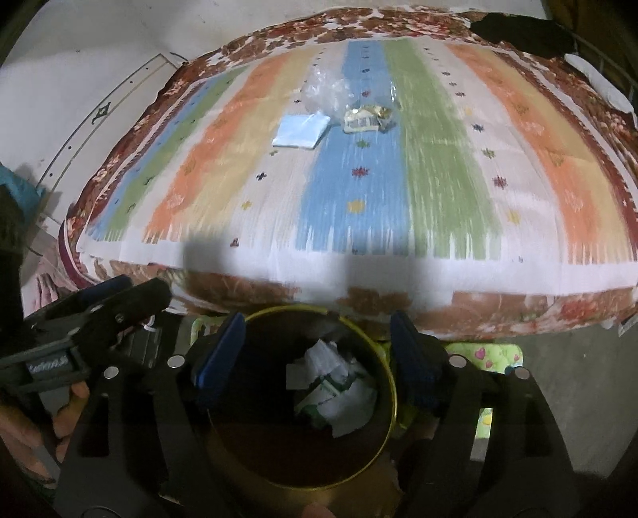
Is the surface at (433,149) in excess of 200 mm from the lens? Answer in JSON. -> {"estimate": true}
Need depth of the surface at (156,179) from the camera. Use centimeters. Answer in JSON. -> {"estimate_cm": 45.2}
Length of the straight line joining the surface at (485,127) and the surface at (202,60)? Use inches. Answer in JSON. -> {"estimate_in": 54.3}
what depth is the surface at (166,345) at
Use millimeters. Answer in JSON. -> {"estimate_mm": 804}
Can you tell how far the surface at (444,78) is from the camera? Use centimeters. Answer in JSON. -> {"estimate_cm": 38.2}
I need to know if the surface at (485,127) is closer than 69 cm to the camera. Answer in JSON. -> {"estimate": true}
